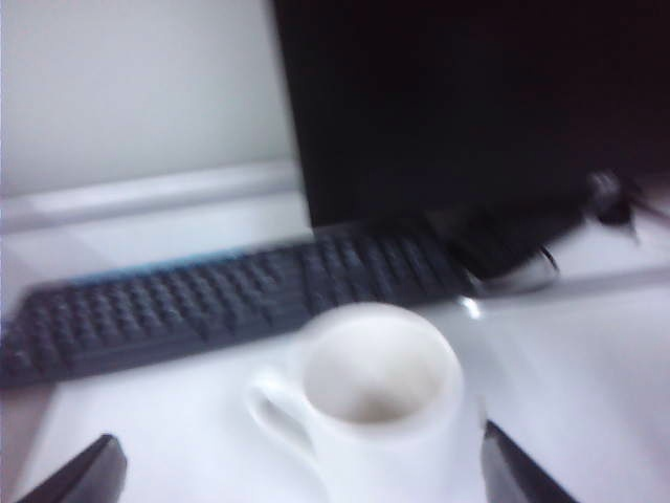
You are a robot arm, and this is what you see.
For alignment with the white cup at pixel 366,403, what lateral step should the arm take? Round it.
0.02 metres to the right

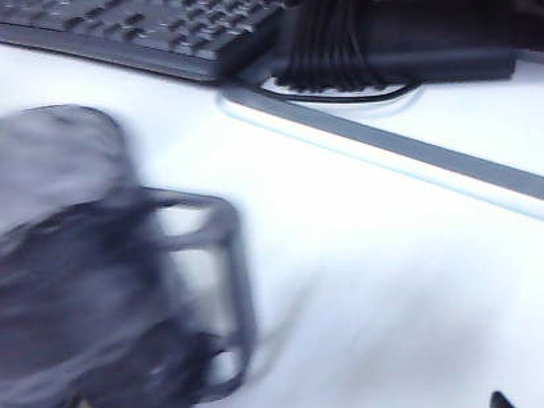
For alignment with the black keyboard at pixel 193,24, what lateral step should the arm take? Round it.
0.10 metres to the left

